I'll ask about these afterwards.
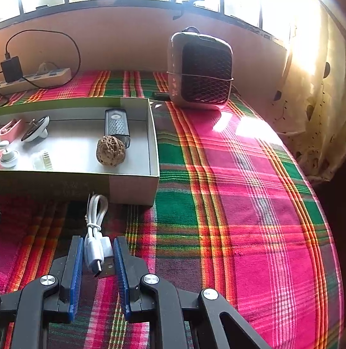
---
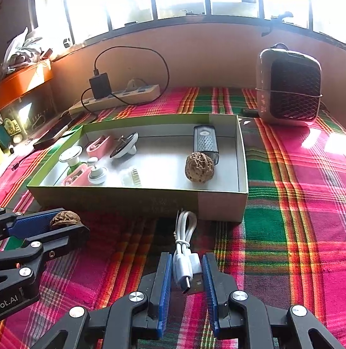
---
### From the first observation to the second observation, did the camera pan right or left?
left

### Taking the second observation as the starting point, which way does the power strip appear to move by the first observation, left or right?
left

